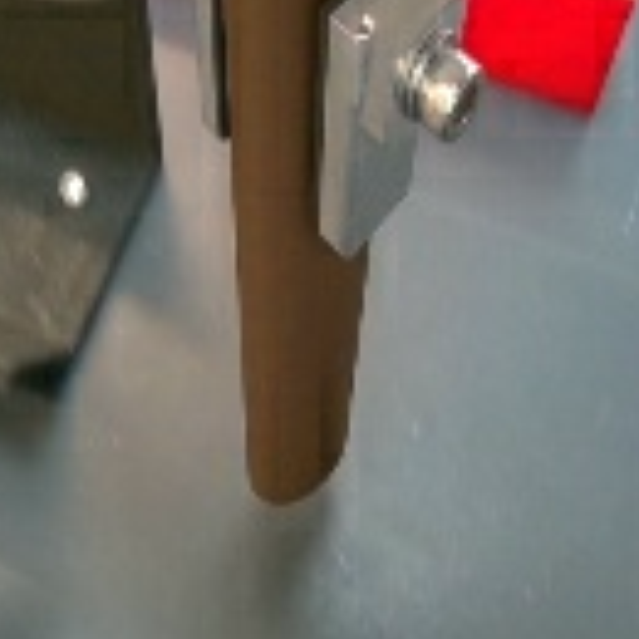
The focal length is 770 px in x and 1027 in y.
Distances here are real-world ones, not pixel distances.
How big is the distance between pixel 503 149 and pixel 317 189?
0.19 meters

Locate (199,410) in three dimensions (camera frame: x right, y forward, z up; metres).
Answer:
(-0.042, 0.262, -0.023)

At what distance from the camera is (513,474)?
0.26 metres

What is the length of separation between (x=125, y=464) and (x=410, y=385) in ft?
0.33

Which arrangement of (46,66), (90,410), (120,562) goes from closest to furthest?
(120,562) → (90,410) → (46,66)

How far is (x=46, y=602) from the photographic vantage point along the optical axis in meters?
0.23

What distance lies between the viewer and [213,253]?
0.950 feet

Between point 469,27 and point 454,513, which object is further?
point 469,27

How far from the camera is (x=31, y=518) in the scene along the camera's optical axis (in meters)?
0.24

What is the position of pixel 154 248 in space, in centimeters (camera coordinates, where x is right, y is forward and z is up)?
(-6.3, 28.9, 2.0)

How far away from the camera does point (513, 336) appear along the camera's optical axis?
28.4 centimetres

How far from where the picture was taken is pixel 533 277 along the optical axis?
296mm

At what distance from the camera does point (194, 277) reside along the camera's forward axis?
284mm

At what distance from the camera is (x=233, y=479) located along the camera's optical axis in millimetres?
253

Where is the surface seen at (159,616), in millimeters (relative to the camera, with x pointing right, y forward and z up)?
(-49, 232, -68)

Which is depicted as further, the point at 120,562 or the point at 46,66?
the point at 46,66

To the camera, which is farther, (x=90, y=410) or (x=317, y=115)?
(x=90, y=410)

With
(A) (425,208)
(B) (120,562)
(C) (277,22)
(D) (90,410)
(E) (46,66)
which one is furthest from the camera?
(A) (425,208)

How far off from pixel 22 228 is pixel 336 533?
0.14m

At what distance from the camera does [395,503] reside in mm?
254

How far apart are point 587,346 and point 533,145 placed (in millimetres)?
74

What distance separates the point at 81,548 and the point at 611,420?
0.596 ft

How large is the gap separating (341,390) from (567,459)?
0.10m
